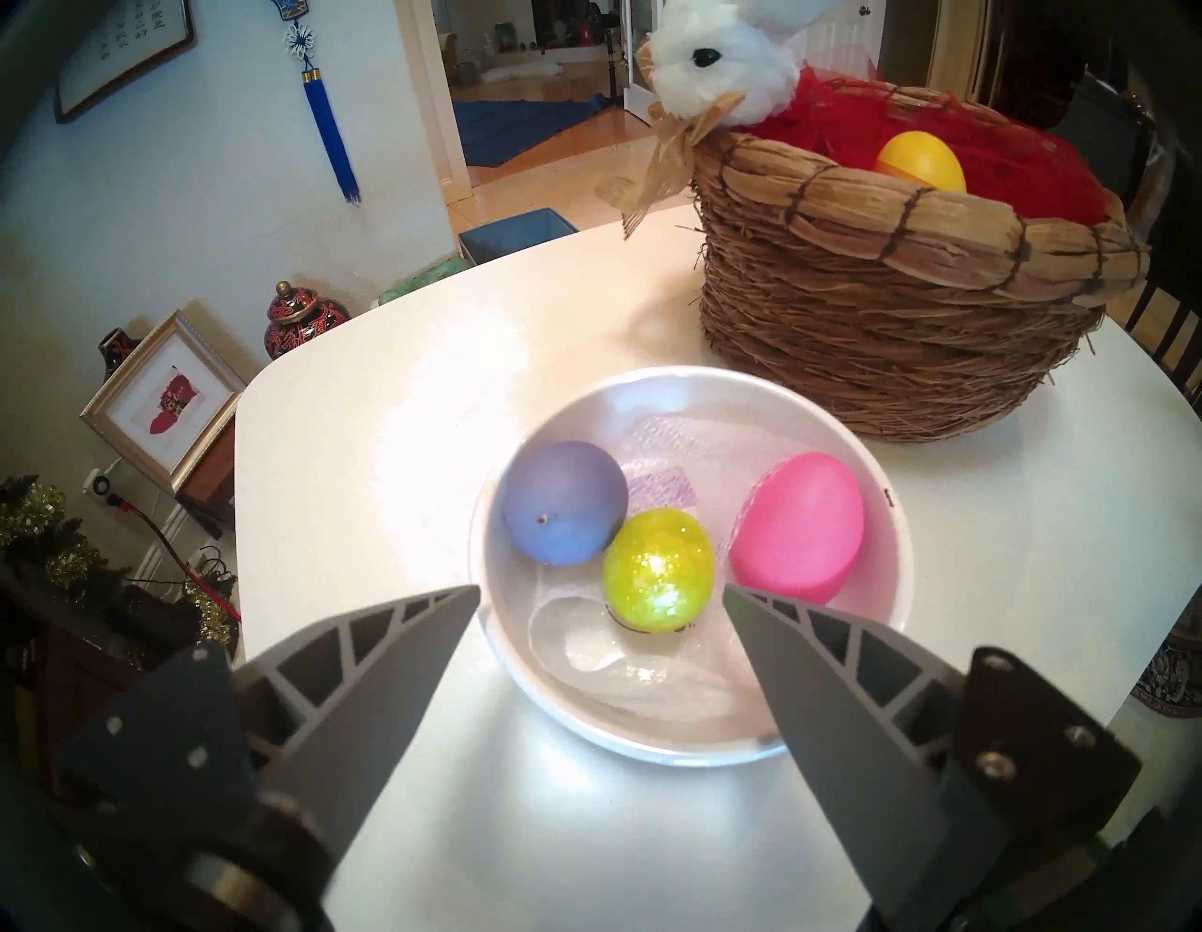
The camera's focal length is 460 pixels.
Prompt: Looking at the glittery yellow-green egg at (657, 571), how wide is it? Tell me briefly.
Response: About 0.035 m across.

Prompt: Give the depth of the glittery yellow-green egg at (657, 571) relative to the camera. Tell me briefly.
Response: About 0.132 m.

Prompt: The pink egg at (797, 526) vs the wicker basket, which is nearer the lens? Tell me briefly.
Response: That would be the pink egg.

Prompt: Where along the depth axis is the purple egg at (563, 511), counting from the camera? Tell me briefly.
Response: Roughly 0.140 m from the viewpoint.

Prompt: Ranking the white plush bunny and the white bowl by distance from the camera, which comes out farther? Tell me briefly.
Response: I think the white plush bunny.

